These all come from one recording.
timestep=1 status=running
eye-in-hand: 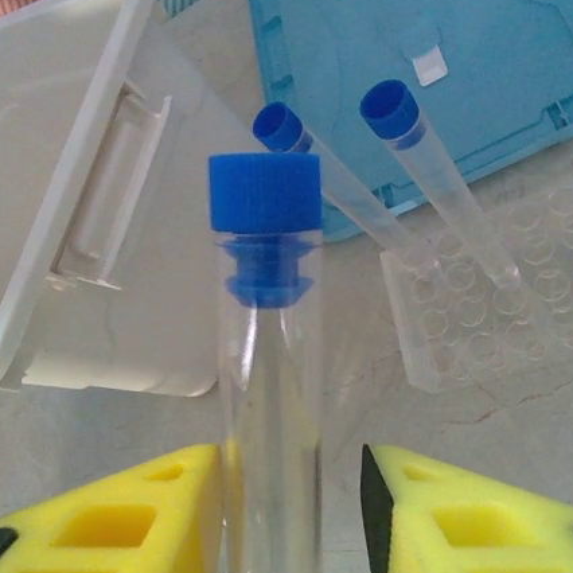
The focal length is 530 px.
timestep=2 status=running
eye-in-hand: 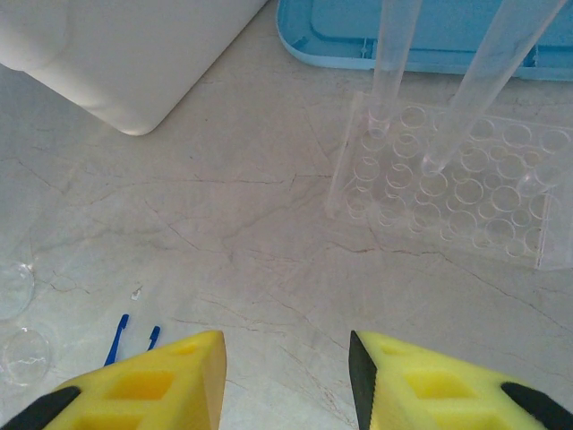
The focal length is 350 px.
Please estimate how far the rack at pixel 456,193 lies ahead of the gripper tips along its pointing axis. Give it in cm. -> 13.9cm in the pointing direction.
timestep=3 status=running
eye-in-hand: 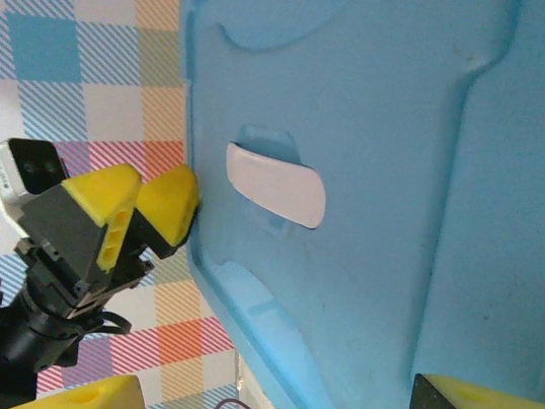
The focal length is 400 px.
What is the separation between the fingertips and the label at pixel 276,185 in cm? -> 11.0cm from the fingertips.
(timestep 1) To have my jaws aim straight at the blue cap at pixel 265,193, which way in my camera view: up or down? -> Needs to go up.
